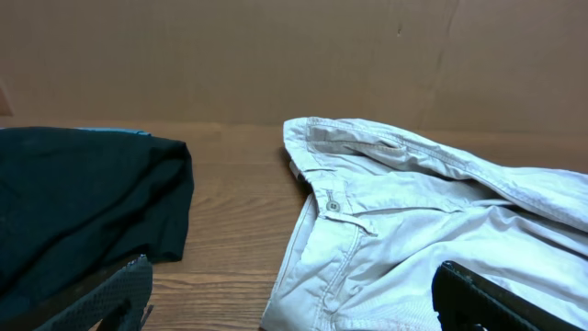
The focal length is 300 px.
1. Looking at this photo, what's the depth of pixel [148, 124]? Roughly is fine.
The depth of pixel [148, 124] is 58 centimetres.
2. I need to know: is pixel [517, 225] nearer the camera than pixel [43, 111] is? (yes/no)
yes
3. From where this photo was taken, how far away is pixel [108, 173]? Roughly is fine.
The z-distance from the camera to pixel [108, 173] is 32 centimetres.
